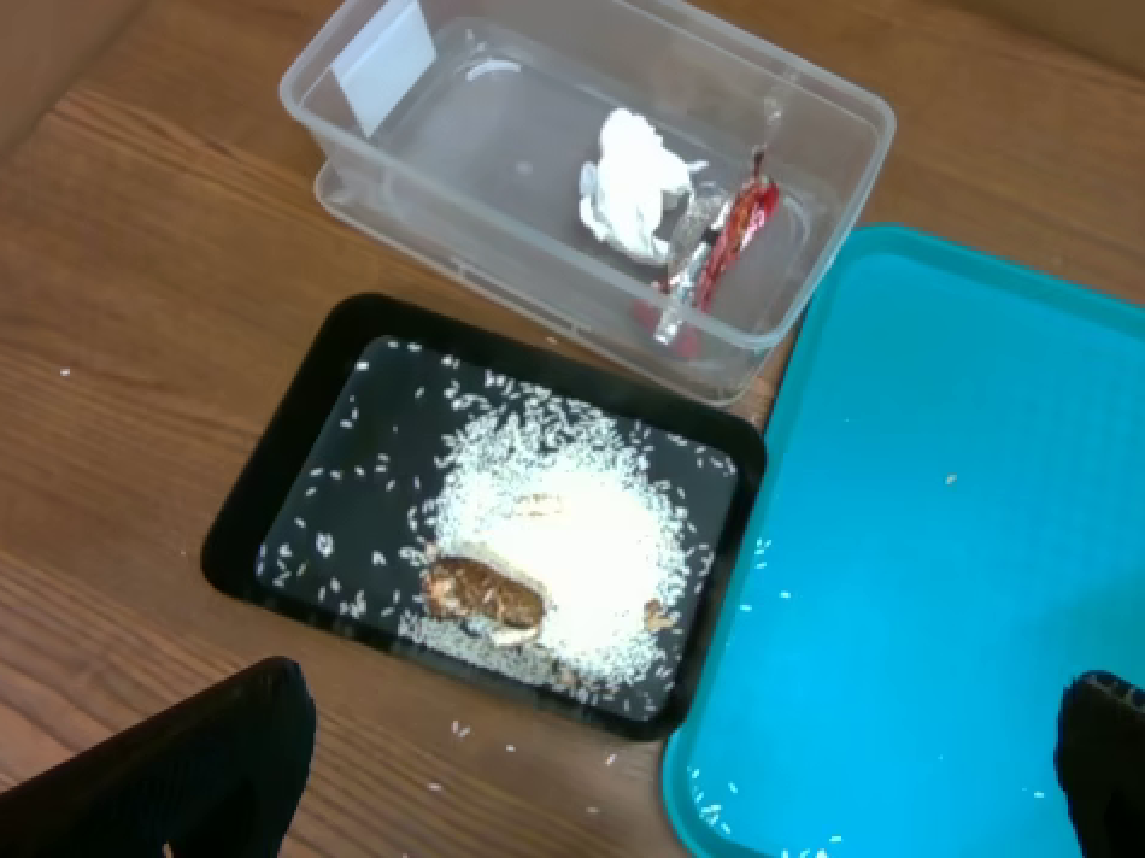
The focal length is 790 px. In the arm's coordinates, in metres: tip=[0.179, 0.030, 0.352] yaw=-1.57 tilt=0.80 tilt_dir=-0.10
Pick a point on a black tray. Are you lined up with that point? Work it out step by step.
Black tray: pixel (300, 483)
Spot straight below the gripper: (614, 701)
Error right in the picture ≈ -0.185 m
Error up in the picture ≈ 0.117 m
Picture right, in the arm's axes = (cos(yaw), sin(yaw)) = (cos(-1.57), sin(-1.57)) = (0.001, -1.000)
Picture up, in the arm's axes = (-sin(yaw), cos(yaw)) = (1.000, 0.001)
Move = error right * picture right + error up * picture up = -0.185 * (0.001, -1.000) + 0.117 * (1.000, 0.001) = (0.117, 0.185) m
New position = tip + move = (0.179, 0.030) + (0.117, 0.185) = (0.296, 0.215) m
Length of the move = sqrt(0.117^2 + 0.185^2) = 0.219 m
Lined up (within 0.02 m)? 0.219 >= 0.02, so no
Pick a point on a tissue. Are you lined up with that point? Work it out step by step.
Tissue: pixel (635, 177)
Spot straight below the gripper: (614, 701)
Error right in the picture ≈ 0.000 m
Error up in the picture ≈ 0.312 m
Picture right, in the arm's axes = (cos(yaw), sin(yaw)) = (cos(-1.57), sin(-1.57)) = (0.001, -1.000)
Picture up, in the arm's axes = (-sin(yaw), cos(yaw)) = (1.000, 0.001)
Move = error right * picture right + error up * picture up = 0.000 * (0.001, -1.000) + 0.312 * (1.000, 0.001) = (0.312, 0.000) m
New position = tip + move = (0.179, 0.030) + (0.312, 0.000) = (0.491, 0.030) m
Length of the move = sqrt(0.312^2 + 0.000^2) = 0.312 m
Lined up (within 0.02 m)? 0.312 >= 0.02, so no
